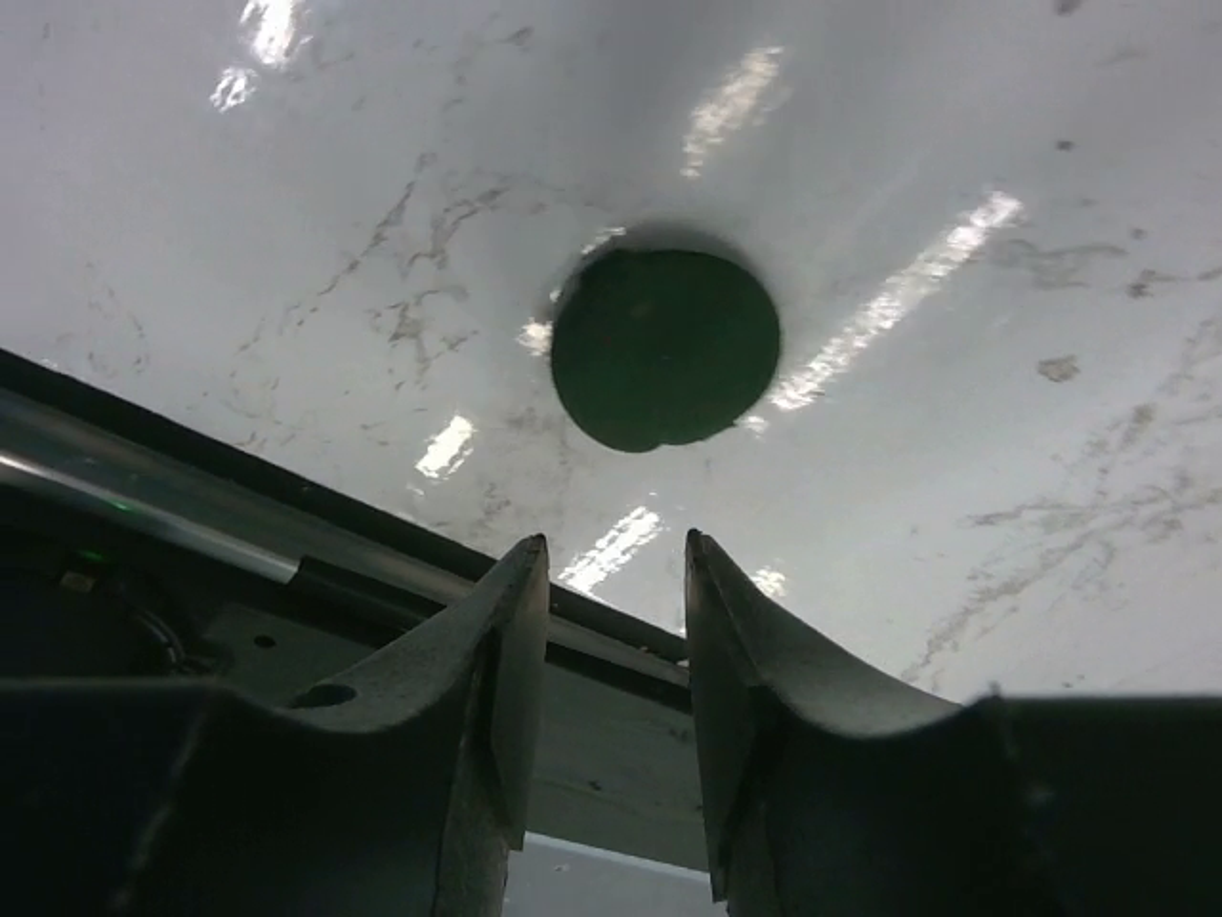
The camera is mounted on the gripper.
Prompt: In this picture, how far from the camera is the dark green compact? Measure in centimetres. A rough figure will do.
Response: 16 cm.

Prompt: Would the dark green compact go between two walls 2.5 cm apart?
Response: No.

